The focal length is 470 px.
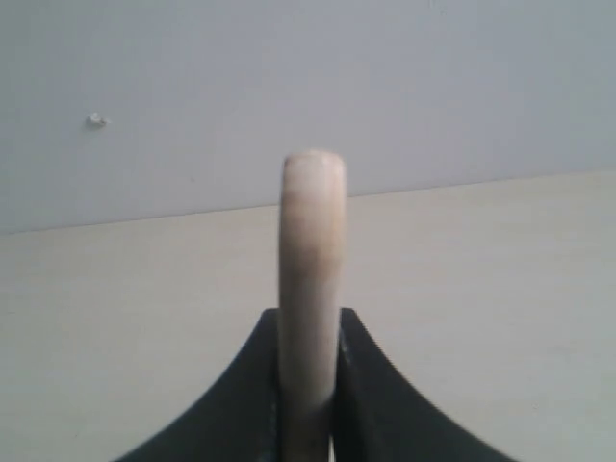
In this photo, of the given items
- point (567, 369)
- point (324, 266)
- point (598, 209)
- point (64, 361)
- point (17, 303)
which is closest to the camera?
point (324, 266)

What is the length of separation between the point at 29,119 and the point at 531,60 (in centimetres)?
50.5

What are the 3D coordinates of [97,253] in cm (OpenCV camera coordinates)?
(-22.4, 4.4, 51.3)

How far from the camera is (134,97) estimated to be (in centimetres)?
48.7

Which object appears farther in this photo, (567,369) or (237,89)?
(237,89)

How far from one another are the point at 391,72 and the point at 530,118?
0.137 m

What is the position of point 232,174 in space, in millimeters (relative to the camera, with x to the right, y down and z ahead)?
(-81, -41, 517)

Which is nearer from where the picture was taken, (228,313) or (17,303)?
(228,313)

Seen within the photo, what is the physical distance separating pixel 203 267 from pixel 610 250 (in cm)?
33.9

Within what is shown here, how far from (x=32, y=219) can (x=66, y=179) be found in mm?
85

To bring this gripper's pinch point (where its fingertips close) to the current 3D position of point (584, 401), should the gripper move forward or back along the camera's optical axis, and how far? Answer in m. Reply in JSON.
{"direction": "forward", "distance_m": 0.138}

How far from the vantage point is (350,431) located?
8.1 cm

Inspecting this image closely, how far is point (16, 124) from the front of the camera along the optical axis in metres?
0.521

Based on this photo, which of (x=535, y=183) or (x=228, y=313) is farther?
(x=535, y=183)

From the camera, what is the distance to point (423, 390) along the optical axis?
0.284 metres

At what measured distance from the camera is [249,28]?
43.6 centimetres

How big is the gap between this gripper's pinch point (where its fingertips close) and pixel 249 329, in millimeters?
251

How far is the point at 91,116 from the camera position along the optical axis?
0.505 meters

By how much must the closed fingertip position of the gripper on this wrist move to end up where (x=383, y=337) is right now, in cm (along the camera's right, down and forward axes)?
(5.3, 5.4, 20.6)

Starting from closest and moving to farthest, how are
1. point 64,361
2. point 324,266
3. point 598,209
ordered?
point 324,266 < point 64,361 < point 598,209

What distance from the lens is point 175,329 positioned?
0.379 meters

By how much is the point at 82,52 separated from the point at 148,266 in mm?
220

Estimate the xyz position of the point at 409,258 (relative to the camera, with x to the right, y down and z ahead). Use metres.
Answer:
(0.086, 0.038, 0.398)

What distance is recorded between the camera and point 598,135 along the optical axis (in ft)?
1.458

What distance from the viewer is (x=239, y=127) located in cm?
48.8

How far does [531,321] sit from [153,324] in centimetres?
28.3

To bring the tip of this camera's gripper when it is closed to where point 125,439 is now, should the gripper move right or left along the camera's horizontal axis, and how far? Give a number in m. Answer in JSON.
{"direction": "left", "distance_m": 0.112}
